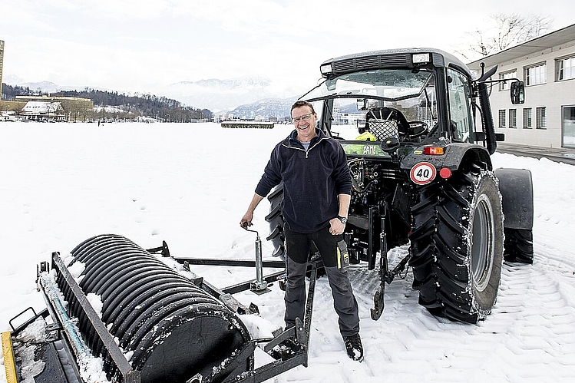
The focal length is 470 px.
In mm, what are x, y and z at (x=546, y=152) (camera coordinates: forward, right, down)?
(23568, 13113, -1979)

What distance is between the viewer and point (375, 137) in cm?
444

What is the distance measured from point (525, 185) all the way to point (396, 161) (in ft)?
6.73

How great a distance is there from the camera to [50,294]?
9.93 feet

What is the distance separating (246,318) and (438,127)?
2.69 m

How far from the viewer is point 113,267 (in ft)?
9.77

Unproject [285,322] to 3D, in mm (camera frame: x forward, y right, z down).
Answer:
(3741, -12, 1053)

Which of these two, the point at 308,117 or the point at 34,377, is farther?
the point at 308,117

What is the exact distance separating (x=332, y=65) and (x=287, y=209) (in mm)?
1876

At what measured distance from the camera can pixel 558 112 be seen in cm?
2601

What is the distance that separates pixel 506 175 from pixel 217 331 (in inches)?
166

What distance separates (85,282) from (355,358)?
6.38ft

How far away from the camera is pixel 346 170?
3.47 m

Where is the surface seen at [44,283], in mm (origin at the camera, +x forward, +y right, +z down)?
(3202, -1664, 632)

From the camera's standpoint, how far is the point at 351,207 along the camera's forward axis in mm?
4222

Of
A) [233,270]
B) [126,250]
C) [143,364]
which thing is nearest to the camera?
[143,364]

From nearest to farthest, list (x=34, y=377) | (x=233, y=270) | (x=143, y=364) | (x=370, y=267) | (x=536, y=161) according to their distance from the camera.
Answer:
1. (x=143, y=364)
2. (x=34, y=377)
3. (x=370, y=267)
4. (x=233, y=270)
5. (x=536, y=161)

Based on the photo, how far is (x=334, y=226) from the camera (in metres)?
3.37

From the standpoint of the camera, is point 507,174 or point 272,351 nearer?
point 272,351

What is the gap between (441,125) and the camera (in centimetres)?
435

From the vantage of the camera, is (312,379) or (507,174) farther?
(507,174)

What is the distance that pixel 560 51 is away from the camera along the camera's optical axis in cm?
2543

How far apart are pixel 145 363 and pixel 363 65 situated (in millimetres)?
3365
